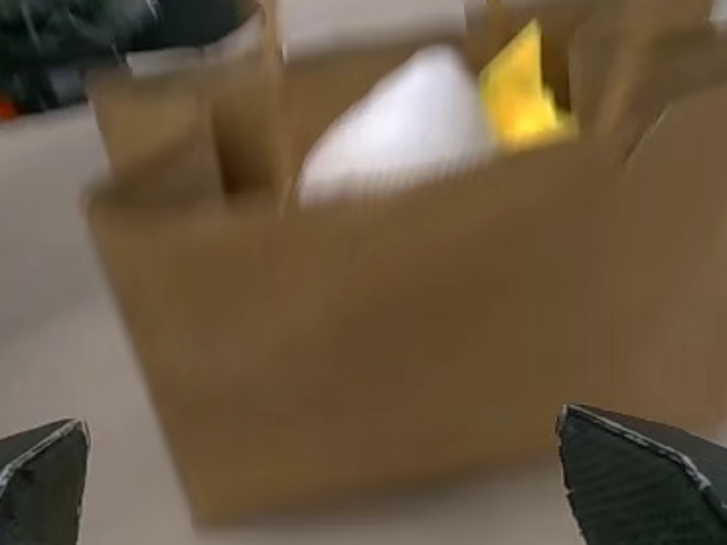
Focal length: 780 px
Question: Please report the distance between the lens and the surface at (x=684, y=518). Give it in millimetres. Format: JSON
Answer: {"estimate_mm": 77}

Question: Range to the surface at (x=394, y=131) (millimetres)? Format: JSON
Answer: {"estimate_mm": 243}

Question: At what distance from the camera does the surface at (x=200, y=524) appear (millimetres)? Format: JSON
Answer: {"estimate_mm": 282}

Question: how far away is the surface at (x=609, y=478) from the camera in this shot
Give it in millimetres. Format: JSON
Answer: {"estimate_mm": 93}

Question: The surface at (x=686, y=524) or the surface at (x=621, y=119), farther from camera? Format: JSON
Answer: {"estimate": "surface at (x=621, y=119)"}

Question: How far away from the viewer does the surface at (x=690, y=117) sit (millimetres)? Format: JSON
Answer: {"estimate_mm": 216}

